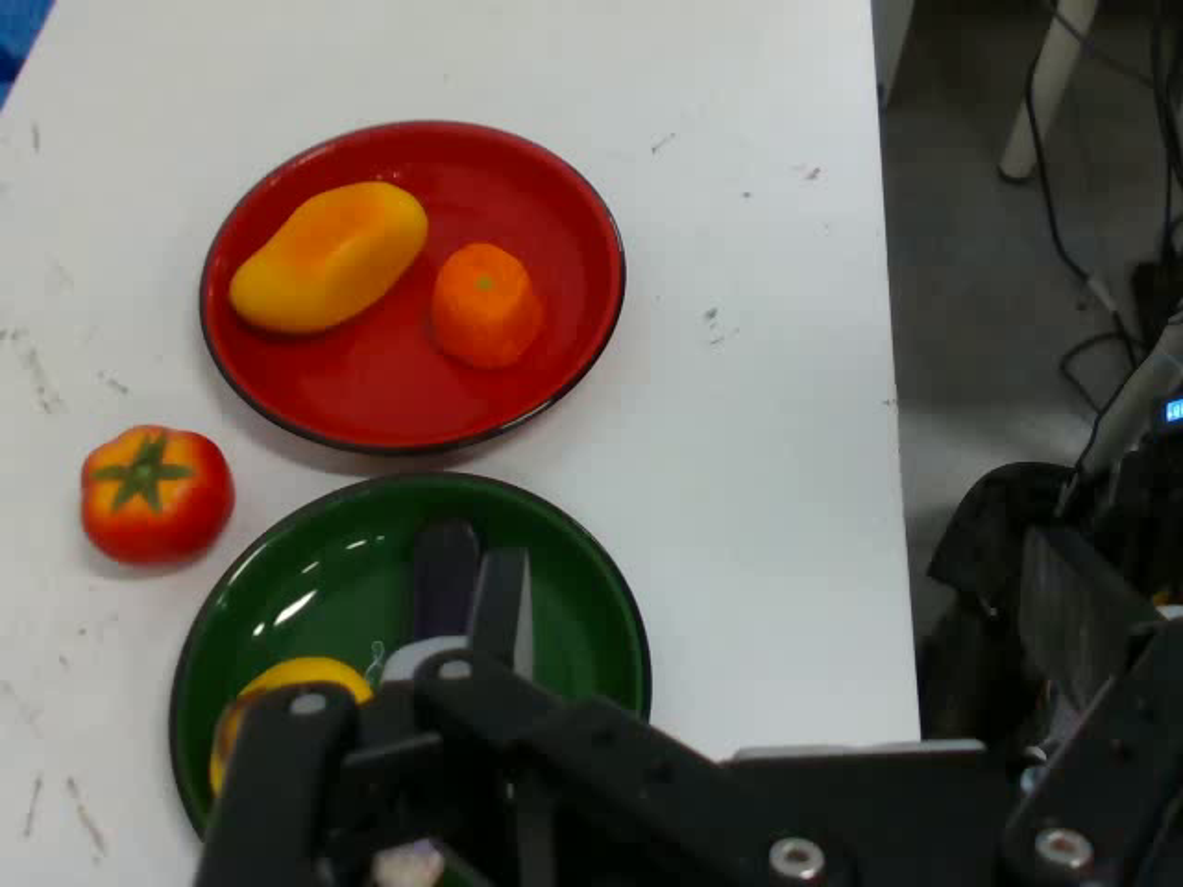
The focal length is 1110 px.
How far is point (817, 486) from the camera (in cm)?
59.6
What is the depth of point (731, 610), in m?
0.56
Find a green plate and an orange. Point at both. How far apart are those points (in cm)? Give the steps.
Green plate: at (318, 586), depth ≈ 55.5 cm
Orange: at (487, 305), depth ≈ 59.9 cm
Offset across the image ≈ 16.5 cm
Depth offset = 59.9 - 55.5 = 4.4 cm
Straight-line distance = √(offset across the image² + depth offset²) = √(16.5² + 4.4²) = 17.1 cm
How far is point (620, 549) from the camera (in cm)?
57.7
